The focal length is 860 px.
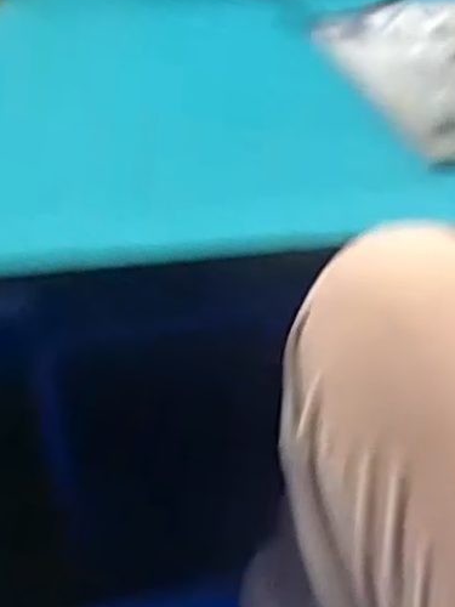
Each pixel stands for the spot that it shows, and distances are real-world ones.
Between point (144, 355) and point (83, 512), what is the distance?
14.4cm

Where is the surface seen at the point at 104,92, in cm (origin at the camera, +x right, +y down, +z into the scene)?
(-8.8, -15.3, 61.8)

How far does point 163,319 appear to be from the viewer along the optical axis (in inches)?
26.91

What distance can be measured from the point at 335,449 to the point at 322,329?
0.164 ft

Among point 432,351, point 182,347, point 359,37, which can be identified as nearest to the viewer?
point 432,351

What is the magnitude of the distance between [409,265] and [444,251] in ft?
0.059

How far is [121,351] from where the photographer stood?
2.291 ft

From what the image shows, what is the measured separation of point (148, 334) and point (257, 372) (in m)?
0.092

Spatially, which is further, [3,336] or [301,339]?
[3,336]

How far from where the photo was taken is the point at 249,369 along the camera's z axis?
690 mm

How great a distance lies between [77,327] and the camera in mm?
692

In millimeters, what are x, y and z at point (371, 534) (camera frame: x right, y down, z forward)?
(59, 93, 351)

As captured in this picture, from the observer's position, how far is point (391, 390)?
0.349 meters

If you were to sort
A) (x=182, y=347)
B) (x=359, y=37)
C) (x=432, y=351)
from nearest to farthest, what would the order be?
(x=432, y=351), (x=359, y=37), (x=182, y=347)

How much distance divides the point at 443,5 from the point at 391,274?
0.299 m

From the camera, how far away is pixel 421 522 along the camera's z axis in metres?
0.343

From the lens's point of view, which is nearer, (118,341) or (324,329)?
(324,329)

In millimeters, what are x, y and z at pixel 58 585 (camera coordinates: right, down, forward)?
(-136, 229, 732)

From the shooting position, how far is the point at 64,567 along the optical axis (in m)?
0.730

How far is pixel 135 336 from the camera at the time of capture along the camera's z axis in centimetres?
69.3

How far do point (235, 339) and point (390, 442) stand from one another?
0.344 metres

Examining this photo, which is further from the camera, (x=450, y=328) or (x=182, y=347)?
(x=182, y=347)

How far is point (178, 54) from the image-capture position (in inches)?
24.07
